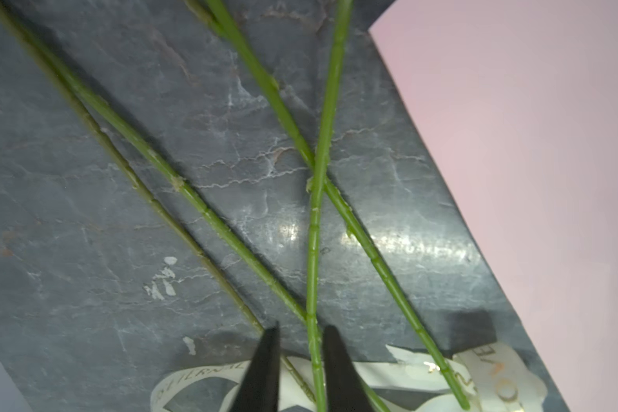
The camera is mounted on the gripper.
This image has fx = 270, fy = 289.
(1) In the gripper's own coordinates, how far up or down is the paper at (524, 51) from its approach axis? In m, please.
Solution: 0.087 up
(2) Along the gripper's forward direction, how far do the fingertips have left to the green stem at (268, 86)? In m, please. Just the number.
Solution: 0.047
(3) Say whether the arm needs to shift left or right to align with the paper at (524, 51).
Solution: right
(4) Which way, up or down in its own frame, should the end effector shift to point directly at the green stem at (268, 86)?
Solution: up
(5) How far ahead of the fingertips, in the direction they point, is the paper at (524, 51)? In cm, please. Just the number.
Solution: 3.7
